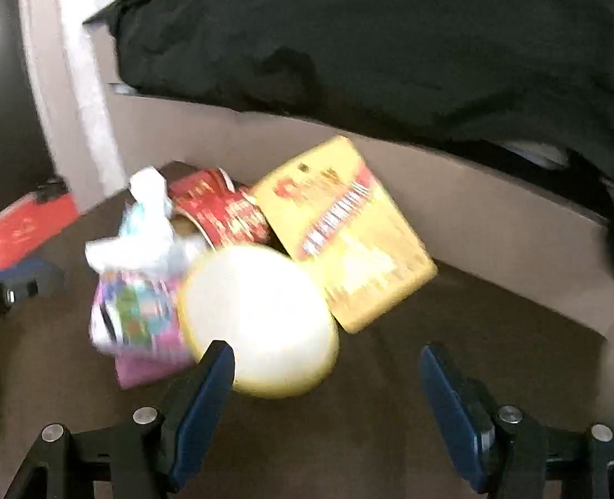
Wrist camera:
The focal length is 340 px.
Pixel [278, 454] or pixel [449, 372]: which one is nearer the camera?
pixel [449, 372]
Estimate depth: pixel [295, 96]. Measure in centimetres. Digits only.
28.2
What's the camera depth reading for pixel [282, 340]? Measure in centimetres. Digits only.
20.8
Tell me the distance from the viewpoint to pixel [113, 324]. Measure in centimetres. Digits only.
17.4
I'm trying to figure out if pixel [325, 384] or pixel [184, 55] is closer to the camera. Which?
pixel [325, 384]
